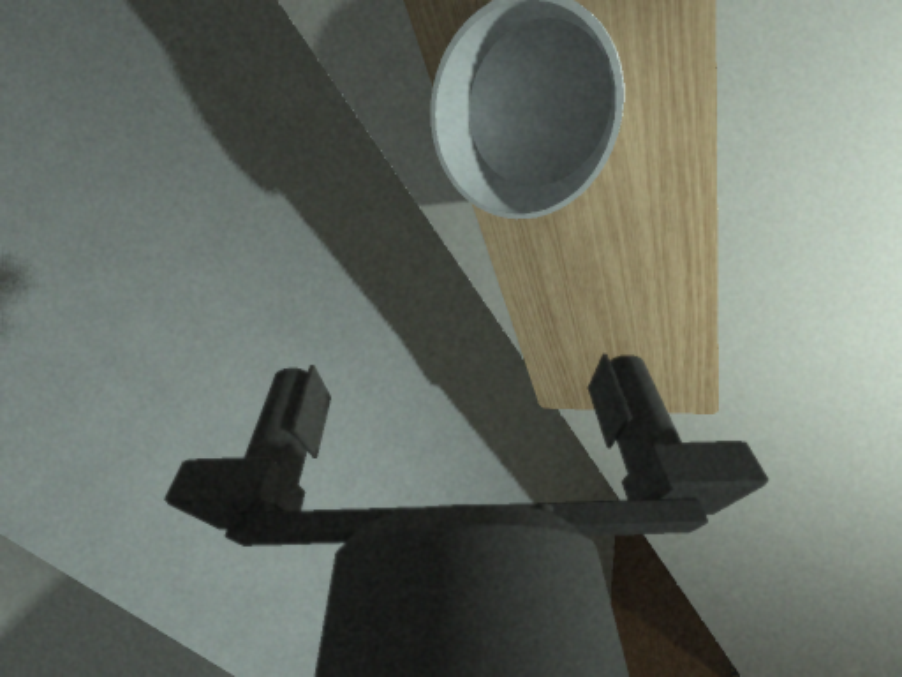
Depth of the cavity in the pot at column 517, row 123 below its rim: 2.3 inches
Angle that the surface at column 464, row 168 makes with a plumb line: 4 deg
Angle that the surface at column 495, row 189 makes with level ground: 82 deg
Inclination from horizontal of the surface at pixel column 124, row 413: 90 deg
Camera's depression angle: 45 deg
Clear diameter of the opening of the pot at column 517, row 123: 5.3 inches
